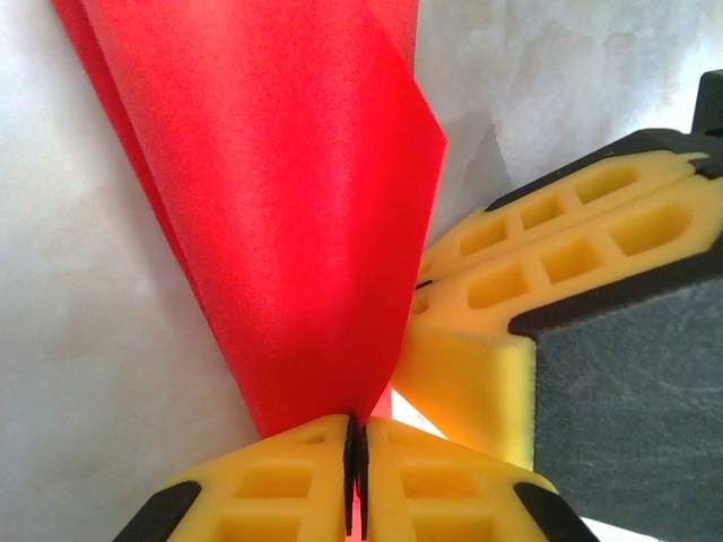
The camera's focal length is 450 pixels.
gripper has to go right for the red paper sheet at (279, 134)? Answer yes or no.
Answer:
No
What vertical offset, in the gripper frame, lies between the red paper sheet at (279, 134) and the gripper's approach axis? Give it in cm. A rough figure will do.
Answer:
6 cm up
